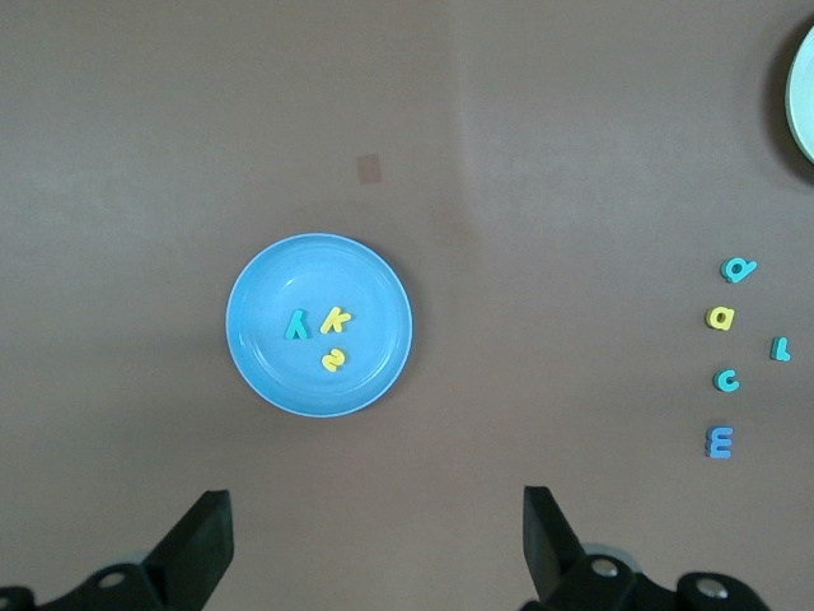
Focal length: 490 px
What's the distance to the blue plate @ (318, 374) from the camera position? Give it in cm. Looks like 54.7 centimeters.
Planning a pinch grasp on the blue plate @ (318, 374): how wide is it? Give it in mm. 195 millimeters, roughly.
